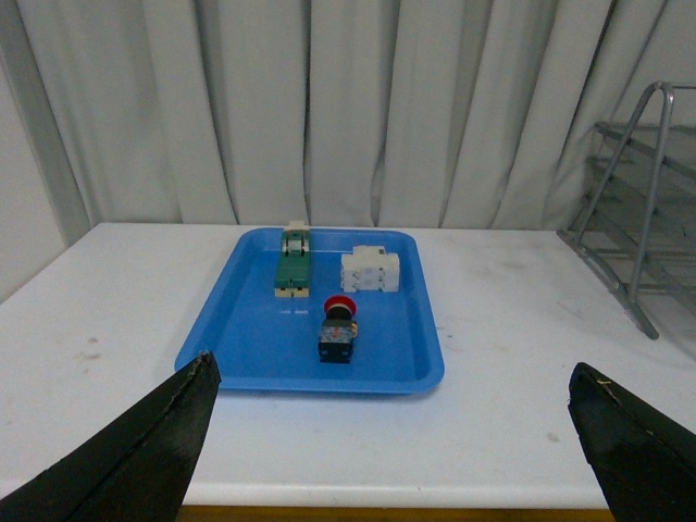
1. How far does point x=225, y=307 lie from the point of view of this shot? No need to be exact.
53cm
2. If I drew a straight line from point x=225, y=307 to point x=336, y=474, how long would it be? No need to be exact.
25cm
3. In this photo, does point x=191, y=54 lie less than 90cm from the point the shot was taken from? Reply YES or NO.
YES
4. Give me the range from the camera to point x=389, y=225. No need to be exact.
74cm
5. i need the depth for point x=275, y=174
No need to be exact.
69cm
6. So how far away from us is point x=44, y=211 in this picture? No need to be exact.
64cm
